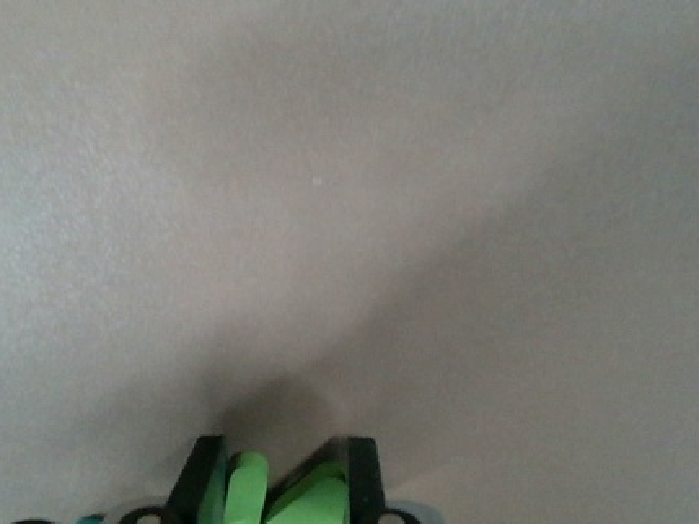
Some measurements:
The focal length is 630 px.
1. Distance of the surface at (312, 109) relative to the surface at (163, 93)?
a) 3 cm
b) 6 cm
a
2. Give me the depth of the surface at (316, 443).
a) 16 cm
b) 6 cm
c) 9 cm
a
3. How far into the scene is the surface at (85, 220), counting from the camera?
a) 93 cm
b) 26 cm
c) 14 cm
d) 50 cm
c
4. please estimate depth for the surface at (388, 323)
a) 7 cm
b) 15 cm
c) 2 cm
d) 4 cm
b
5. Say whether the surface at (127, 218) is located less than 33 cm from the camera that shot this.
a) Yes
b) No
a
6. How far is it from the surface at (316, 443) over to the surface at (388, 323)?
a) 4 cm
b) 2 cm
a
